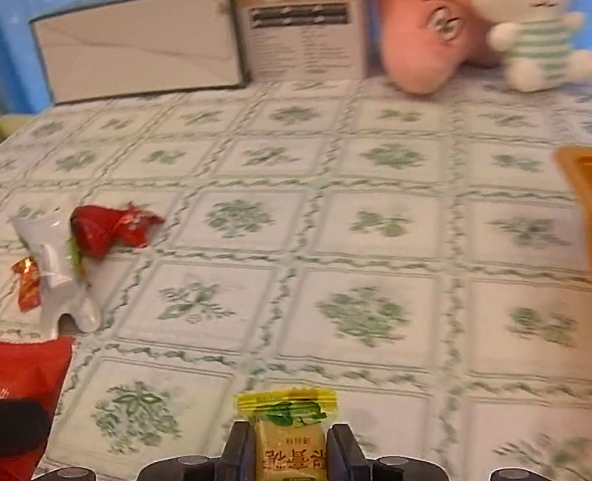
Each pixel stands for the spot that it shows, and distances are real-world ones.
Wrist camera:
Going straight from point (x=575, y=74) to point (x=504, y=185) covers 9.4 in.
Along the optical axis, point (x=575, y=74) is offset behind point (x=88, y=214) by 5.7 in.
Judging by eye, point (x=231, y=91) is 24.1 in from the camera.
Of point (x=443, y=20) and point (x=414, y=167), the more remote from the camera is point (x=443, y=20).
